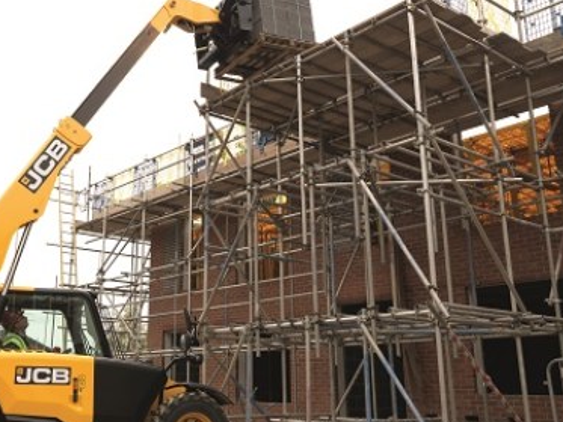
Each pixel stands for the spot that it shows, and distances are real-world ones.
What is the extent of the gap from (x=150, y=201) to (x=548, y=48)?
9679mm

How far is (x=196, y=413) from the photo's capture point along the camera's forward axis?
8.21m

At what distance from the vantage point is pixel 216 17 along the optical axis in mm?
10910

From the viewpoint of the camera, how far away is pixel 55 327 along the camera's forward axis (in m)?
8.04

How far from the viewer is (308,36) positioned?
35.9ft

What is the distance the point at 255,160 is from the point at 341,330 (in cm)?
614

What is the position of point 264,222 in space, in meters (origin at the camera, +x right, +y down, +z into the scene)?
(-0.34, 0.22, 13.78)

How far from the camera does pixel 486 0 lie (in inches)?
447

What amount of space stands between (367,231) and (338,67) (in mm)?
2993

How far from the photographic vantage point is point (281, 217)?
40.4 ft

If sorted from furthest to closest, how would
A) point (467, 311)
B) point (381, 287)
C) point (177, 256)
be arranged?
point (177, 256), point (381, 287), point (467, 311)

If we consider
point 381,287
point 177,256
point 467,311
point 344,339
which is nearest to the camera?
point 467,311

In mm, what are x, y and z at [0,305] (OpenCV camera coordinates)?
(-3136, 1056, 7506)

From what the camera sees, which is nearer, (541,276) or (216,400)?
(216,400)

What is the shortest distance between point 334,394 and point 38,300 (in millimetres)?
6774

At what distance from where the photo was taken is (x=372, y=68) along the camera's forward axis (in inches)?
446

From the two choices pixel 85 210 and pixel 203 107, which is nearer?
pixel 203 107

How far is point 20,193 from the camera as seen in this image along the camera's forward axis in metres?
8.17

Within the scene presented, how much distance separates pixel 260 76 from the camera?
11.1 metres

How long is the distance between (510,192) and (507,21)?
2.79m

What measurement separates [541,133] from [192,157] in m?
7.72

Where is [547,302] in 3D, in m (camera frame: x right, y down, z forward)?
(3.85, 1.33, 10.57)

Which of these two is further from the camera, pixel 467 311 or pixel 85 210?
pixel 85 210
